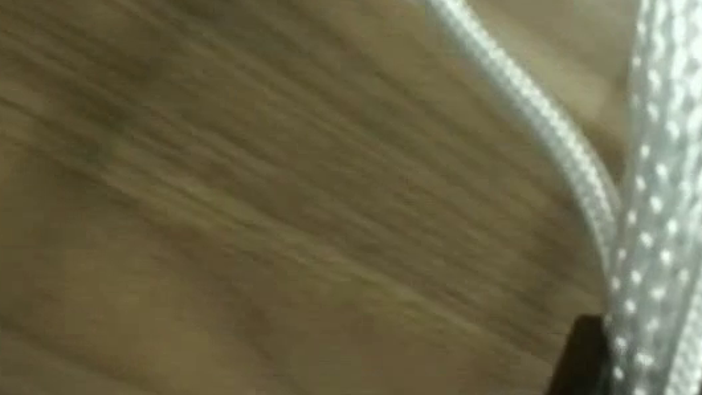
Prompt: Given the surface at (685, 94) and the surface at (360, 239), return the one farther from the camera.
Response: The surface at (360, 239)

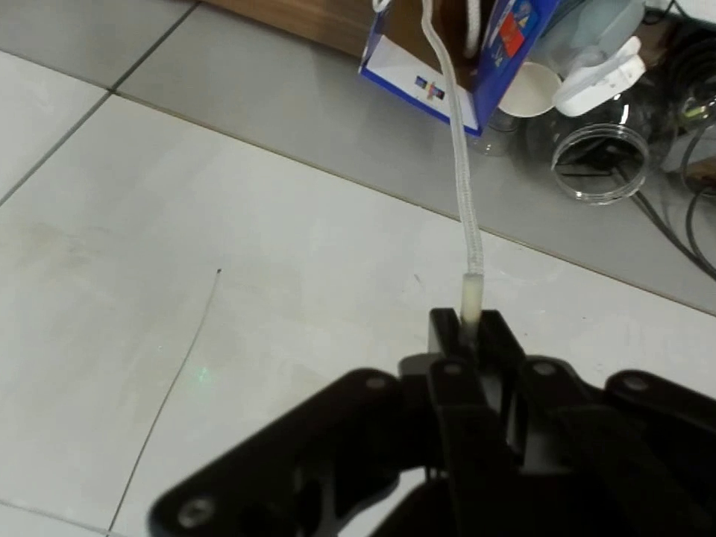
Prompt: Given the surface at (531, 424) and the surface at (403, 306), return the one farther from the camera.
Response: The surface at (403, 306)

